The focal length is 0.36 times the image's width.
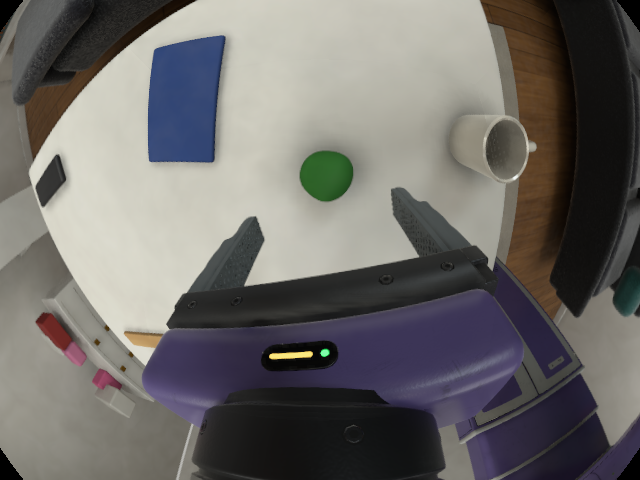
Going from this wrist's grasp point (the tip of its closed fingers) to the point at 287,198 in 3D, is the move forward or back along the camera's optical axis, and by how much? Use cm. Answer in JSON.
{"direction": "forward", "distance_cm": 7.2}

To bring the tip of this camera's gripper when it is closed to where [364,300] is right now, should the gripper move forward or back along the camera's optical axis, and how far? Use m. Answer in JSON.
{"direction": "back", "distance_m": 0.122}

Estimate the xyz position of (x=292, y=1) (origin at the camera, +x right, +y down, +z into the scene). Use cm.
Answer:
(-2.9, -25.0, 14.6)

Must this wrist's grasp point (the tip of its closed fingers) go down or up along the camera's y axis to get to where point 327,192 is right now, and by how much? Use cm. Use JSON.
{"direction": "up", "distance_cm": 2.2}

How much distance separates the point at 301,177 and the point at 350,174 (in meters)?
0.047

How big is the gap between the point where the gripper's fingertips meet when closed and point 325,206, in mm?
78

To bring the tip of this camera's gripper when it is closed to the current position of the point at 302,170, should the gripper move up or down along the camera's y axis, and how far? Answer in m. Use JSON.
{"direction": "up", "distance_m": 0.046}

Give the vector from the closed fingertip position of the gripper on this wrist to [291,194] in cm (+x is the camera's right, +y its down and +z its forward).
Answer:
(-3.6, -3.1, 7.0)

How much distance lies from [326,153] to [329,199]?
43 mm

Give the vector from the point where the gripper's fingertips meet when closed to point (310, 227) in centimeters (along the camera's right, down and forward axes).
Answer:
(-1.5, 0.5, 8.9)

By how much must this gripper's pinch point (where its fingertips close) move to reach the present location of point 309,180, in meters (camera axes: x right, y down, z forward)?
(-0.013, -0.034, 0.021)

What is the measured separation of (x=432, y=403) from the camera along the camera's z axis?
3.6 centimetres

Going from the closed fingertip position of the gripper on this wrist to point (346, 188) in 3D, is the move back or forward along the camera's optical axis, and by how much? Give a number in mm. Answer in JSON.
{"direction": "forward", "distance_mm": 25}

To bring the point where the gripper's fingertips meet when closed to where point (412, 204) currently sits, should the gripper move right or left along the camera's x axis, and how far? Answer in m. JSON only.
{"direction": "right", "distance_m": 0.054}

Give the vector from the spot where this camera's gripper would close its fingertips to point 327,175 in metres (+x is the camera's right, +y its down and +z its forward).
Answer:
(0.003, -0.036, 0.011)

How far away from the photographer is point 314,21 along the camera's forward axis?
16.0 cm

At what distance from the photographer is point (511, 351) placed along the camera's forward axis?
0.034m

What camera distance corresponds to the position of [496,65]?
0.162 m

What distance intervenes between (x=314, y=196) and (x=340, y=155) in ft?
0.150

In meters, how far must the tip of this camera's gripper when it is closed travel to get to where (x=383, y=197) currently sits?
0.102
